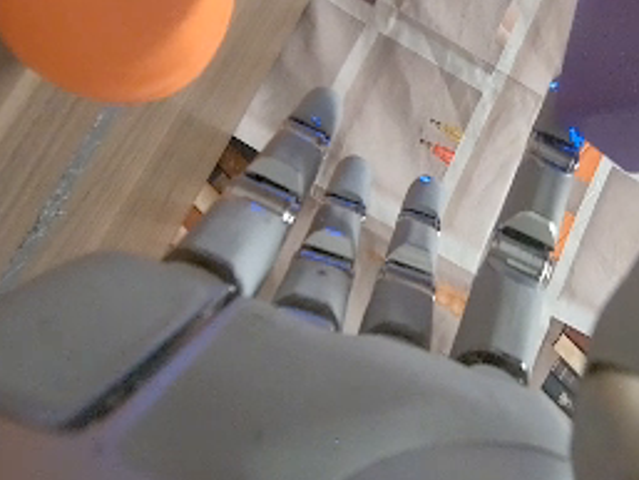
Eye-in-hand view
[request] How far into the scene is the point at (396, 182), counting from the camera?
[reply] 0.601 m
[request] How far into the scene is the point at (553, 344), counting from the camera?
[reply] 0.589 m
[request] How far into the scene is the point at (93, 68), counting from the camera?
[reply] 0.197 m
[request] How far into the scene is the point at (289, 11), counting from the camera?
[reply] 0.560 m
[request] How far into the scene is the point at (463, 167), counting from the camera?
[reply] 0.599 m
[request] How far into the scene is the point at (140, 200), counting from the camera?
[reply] 0.458 m
